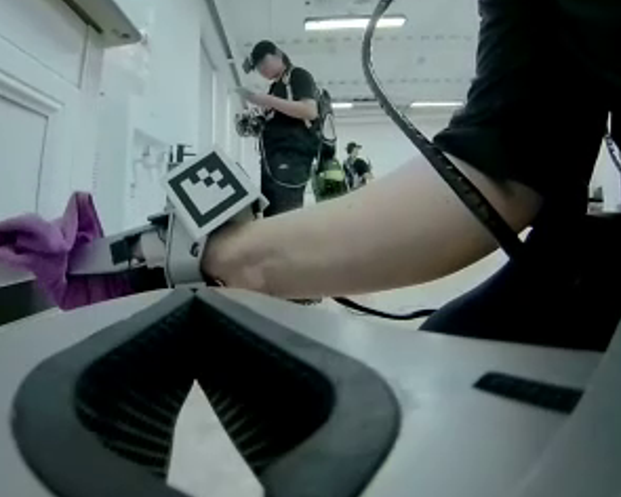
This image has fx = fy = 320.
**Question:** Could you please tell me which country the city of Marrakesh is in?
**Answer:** Marrakesh is in Morocco.

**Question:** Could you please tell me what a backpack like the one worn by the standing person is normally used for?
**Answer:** Carrying things on the back

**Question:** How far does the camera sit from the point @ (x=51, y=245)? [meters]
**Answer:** roughly 0.21 m

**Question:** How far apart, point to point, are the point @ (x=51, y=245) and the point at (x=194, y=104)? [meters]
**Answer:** roughly 2.66 m

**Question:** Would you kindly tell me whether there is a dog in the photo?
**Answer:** No, there is no dog in view.

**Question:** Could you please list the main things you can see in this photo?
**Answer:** An outstretched arm, a black-and-white square marker, purple cloth, a black cable, people in dark clothes, ceiling lights and a white wall

